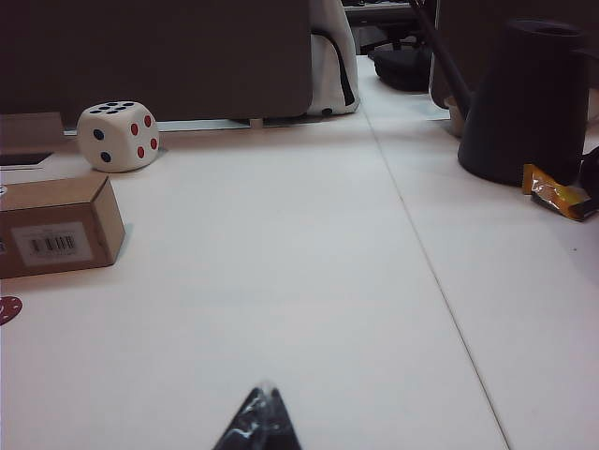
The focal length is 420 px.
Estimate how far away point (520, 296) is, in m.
0.339
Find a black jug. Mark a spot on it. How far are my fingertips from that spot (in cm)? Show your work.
Where the fingertips would meet: pixel (265, 389), depth ≈ 9.6 cm
Black jug: pixel (528, 104), depth ≈ 47.2 cm
Ahead = object depth − fingertip depth = 47.2 − 9.6 = 37.6 cm
Right of the fingertips ≈ 25.5 cm
Down from the fingertips ≈ -16.8 cm
Total distance = √(ahead² + right² + down²) = √(37.6² + 25.5² + (-16.8)²) = 48.4 cm
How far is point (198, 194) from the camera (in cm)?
52.8
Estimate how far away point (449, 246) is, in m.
0.405
